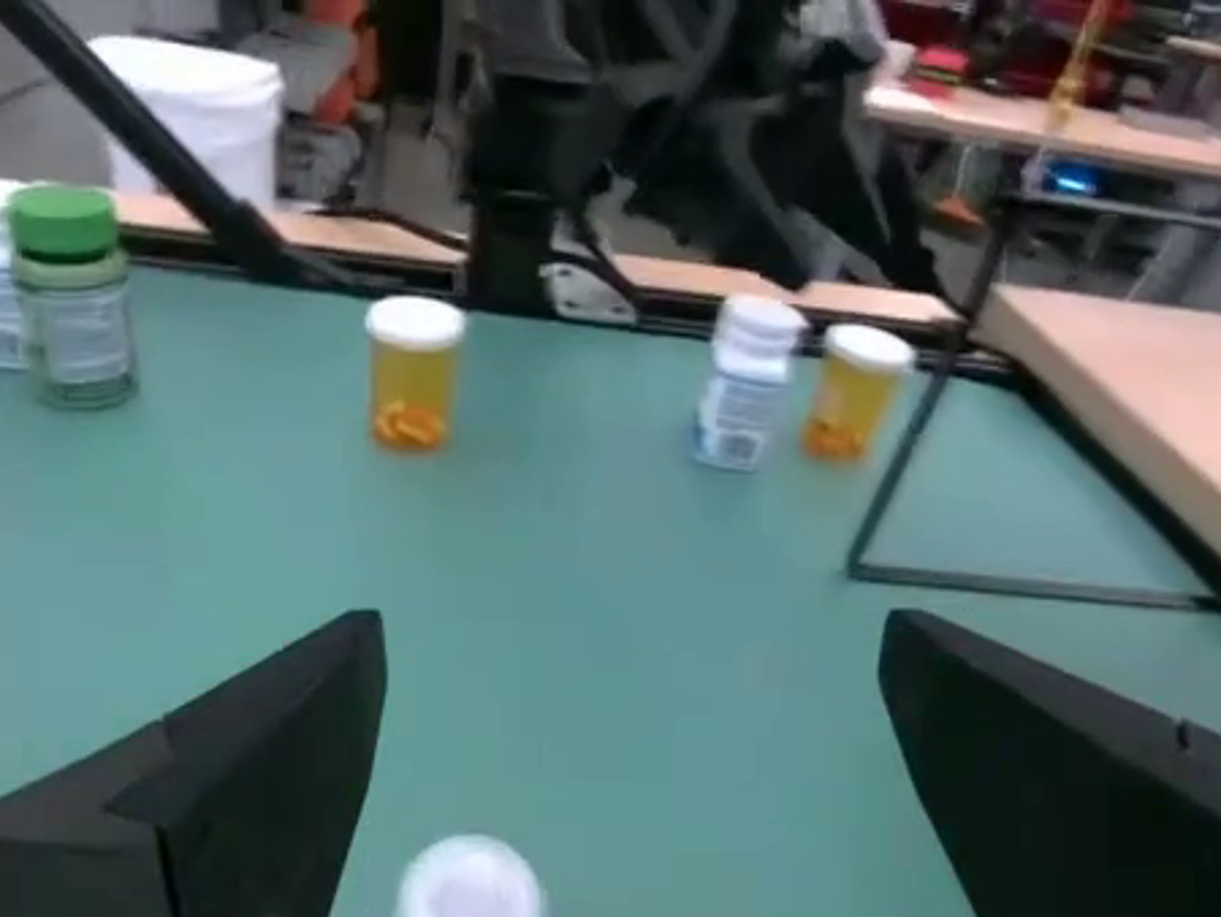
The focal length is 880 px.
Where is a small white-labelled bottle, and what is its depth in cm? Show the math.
Position in the image: (763, 326)
Edge pixels: (726, 466), (768, 300)
Apparent size = √((768 - 726)² + (466 - 300)²) = 171 px
Real size ≈ 8.7 cm
Distance from the camera = focal length · real size / apparent size = 880 · 8.7 / 171 = 44.8 cm
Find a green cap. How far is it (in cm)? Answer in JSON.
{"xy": [63, 215], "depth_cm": 37.7}
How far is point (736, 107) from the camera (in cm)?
34.5
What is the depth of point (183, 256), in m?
0.555
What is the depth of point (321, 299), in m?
0.545
